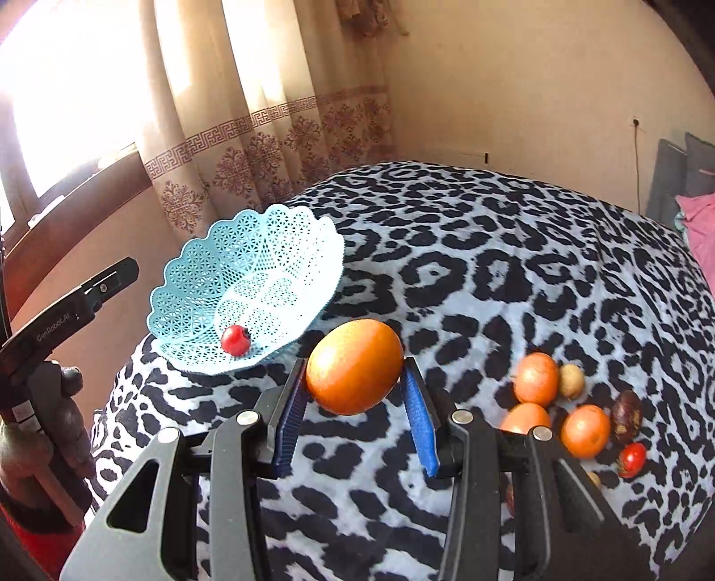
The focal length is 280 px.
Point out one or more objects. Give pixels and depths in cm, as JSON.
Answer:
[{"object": "bed", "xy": [491, 250], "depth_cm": 28.0}, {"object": "orange", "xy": [355, 366], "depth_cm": 10.1}, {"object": "blue basket", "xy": [201, 272], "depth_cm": 30.3}]

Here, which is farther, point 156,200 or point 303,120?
point 303,120

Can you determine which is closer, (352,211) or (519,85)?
(352,211)

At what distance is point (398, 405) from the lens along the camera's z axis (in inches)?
7.56

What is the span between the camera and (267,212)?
319 mm

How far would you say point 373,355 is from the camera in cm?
10.3

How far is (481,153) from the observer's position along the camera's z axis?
4.329 feet

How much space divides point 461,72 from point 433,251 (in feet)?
4.744

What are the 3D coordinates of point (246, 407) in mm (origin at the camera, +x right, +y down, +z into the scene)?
(-91, 95, 205)

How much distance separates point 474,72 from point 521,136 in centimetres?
43.6

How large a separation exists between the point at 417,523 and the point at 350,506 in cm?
4.6

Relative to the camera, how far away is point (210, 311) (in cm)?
28.9

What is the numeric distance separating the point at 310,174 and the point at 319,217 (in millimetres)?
756

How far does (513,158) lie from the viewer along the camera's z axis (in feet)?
4.043

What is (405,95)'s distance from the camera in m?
1.279

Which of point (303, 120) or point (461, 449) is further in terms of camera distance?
point (303, 120)

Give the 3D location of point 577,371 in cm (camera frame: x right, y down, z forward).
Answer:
(16.6, 5.7, 15.0)

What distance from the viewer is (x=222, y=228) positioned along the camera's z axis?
31.3 centimetres
